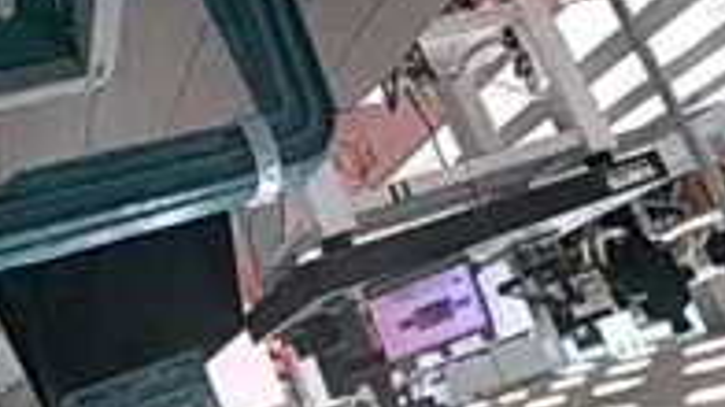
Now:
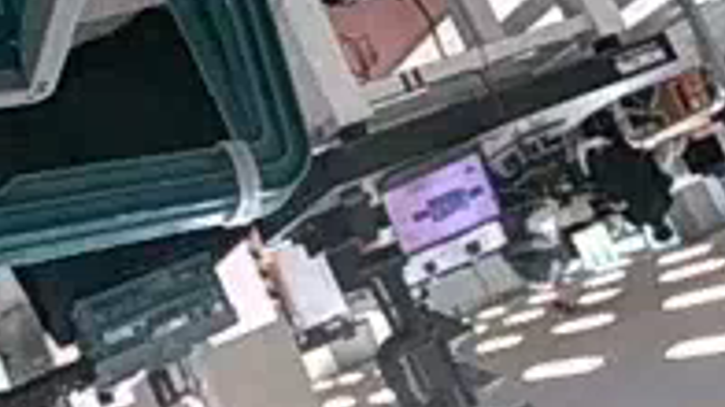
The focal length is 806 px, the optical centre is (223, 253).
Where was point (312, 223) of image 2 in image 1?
[300, 327]
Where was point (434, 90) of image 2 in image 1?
[422, 202]
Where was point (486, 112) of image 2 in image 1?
[472, 227]
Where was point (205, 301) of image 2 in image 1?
[193, 398]
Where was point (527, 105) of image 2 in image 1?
[512, 221]
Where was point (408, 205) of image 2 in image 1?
[395, 313]
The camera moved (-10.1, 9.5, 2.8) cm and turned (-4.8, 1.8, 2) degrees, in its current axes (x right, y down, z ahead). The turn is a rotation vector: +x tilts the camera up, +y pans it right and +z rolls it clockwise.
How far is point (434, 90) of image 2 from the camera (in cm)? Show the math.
Same point in image 1: (422, 202)
Lens distortion: small
Corrected for the turn = (422, 202) rotated by (4.8, -1.8, -2) degrees = (394, 128)
Parallax in x = 394 - 434 = -40 px
Pixels from centre = 394 - 223 = 171 px
Depth = (focal length * move right - pixels from centre * move ahead) / parallax = (806 * (-10.1) - 171 * 2.8) / (-40) = (-8140.6 - 478.8) / (-40) = -8619.4 / (-40) = 215.5 cm
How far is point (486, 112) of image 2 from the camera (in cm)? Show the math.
Same point in image 1: (472, 227)
Lens distortion: small
Corrected for the turn = (472, 227) rotated by (4.8, -1.8, -2) degrees = (444, 151)
Parallax in x = 444 - 486 = -42 px
Pixels from centre = 444 - 223 = 221 px
Depth = (focal length * move right - pixels from centre * move ahead) / parallax = (806 * (-10.1) - 221 * 2.8) / (-42) = (-8140.6 - 618.8) / (-42) = -8759.4 / (-42) = 208.6 cm
